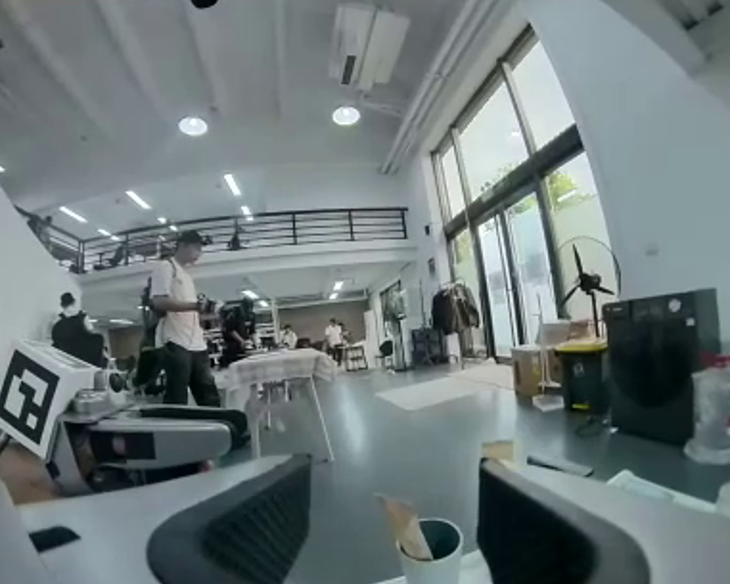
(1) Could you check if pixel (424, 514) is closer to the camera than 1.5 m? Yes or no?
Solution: yes
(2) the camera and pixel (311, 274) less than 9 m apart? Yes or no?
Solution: yes
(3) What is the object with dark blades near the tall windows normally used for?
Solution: It is a fan, normally used to move air and keep people cool.
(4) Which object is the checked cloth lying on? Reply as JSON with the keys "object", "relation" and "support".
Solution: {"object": "checked cloth", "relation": "on", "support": "table"}
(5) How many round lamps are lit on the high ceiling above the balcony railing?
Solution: There are two round lamps lit on the high ceiling.
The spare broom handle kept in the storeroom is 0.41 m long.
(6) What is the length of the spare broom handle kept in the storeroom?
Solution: The spare broom handle is 0.41 m long.
